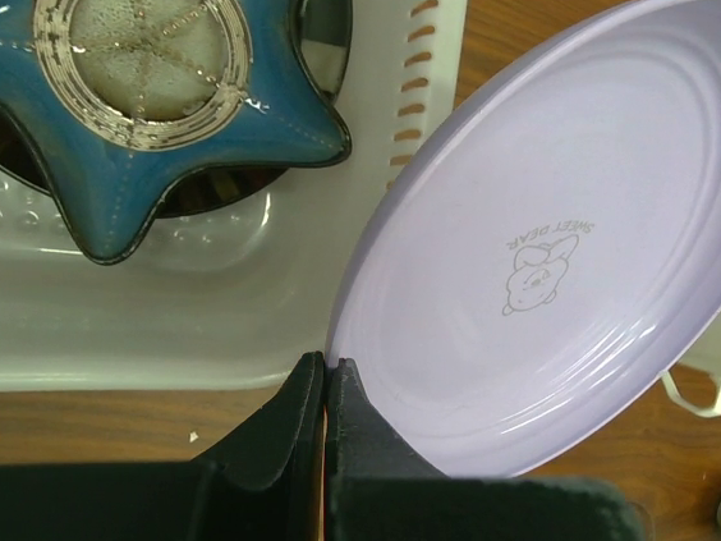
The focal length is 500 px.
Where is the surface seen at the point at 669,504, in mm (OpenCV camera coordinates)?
(357, 270, 565)

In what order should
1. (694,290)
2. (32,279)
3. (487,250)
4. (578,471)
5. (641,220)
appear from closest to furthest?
(487,250), (641,220), (694,290), (32,279), (578,471)

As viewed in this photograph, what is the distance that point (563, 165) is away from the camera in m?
0.160

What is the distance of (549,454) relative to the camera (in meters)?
0.231

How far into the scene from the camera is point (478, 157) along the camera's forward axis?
5.45 inches

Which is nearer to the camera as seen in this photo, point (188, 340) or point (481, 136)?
point (481, 136)

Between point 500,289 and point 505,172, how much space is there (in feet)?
0.176

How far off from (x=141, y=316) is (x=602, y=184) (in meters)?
0.235

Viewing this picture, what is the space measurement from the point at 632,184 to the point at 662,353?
3.77 inches

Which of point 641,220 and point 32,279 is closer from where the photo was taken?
point 641,220

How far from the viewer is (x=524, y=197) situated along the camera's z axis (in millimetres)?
161

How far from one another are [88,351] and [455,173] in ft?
0.536

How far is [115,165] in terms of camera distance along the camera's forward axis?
255 millimetres

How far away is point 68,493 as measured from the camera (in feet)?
0.105

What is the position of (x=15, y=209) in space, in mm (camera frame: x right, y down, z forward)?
(-204, -36, 292)

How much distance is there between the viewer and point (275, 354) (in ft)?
0.704

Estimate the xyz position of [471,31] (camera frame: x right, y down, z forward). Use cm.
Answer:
(8.9, -19.1, 40.1)

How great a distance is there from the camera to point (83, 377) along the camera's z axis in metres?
0.188

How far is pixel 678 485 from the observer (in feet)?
1.863

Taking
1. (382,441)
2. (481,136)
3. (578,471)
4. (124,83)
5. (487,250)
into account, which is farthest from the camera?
(578,471)

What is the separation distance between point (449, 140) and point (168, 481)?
0.095 metres

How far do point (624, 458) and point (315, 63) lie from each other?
50.5 cm
